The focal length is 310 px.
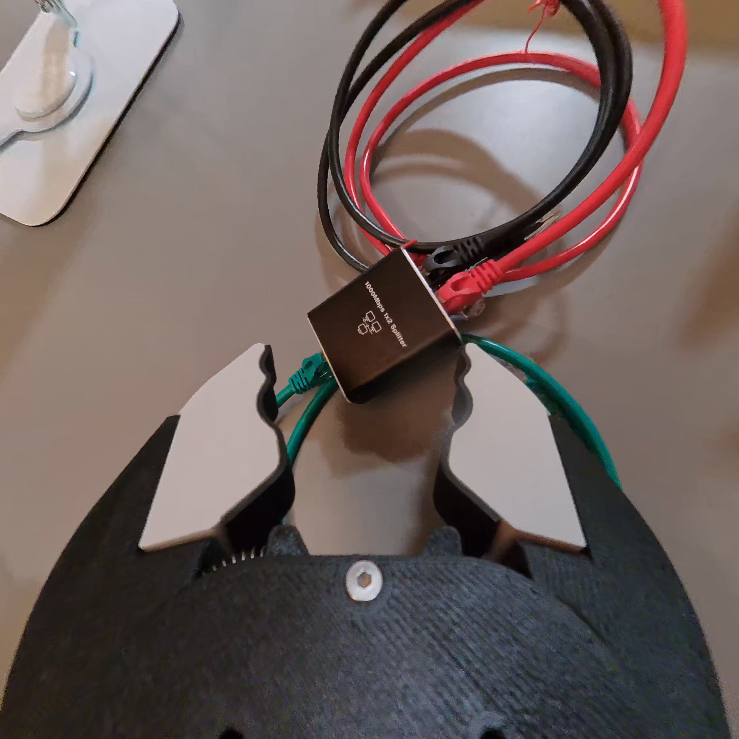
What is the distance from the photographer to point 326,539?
160 millimetres

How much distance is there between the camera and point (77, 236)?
0.237m

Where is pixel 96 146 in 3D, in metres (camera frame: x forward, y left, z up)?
(0.246, 0.217, 0.177)

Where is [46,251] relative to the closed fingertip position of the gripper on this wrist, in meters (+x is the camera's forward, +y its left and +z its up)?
(0.097, 0.249, 0.082)

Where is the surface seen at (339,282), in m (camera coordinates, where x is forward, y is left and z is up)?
(0.187, 0.018, 0.052)

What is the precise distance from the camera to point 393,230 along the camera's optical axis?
0.553ft

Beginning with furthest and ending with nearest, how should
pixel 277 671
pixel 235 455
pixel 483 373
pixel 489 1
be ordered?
pixel 489 1
pixel 483 373
pixel 235 455
pixel 277 671

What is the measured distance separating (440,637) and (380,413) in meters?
0.124

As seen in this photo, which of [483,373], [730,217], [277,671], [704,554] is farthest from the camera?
[730,217]

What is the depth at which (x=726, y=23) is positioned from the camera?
16.9 cm

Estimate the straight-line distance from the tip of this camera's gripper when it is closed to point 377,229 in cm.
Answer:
6.4

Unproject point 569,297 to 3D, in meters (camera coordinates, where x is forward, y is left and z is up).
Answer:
(0.160, -0.103, 0.037)

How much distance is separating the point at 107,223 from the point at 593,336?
33.2 cm

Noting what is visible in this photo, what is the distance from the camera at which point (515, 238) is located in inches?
5.77

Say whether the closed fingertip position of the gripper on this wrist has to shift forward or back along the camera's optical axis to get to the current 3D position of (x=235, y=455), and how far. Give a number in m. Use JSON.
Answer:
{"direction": "back", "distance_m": 0.068}

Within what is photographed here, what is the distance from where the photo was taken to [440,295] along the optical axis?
133 mm

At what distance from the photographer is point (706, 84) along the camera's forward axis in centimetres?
16.5

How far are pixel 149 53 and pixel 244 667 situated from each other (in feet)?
1.325

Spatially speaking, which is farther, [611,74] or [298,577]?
[611,74]

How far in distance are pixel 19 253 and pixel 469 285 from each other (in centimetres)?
34.4

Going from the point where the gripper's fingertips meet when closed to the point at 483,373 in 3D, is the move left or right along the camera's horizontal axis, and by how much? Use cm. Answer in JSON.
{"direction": "right", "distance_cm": 4.0}

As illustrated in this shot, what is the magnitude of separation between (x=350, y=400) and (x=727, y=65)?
0.874 feet

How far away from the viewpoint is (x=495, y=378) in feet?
0.340

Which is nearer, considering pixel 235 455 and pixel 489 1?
pixel 235 455

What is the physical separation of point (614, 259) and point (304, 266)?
170 mm

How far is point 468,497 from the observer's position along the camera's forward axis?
0.067m

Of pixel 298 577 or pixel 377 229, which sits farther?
pixel 377 229
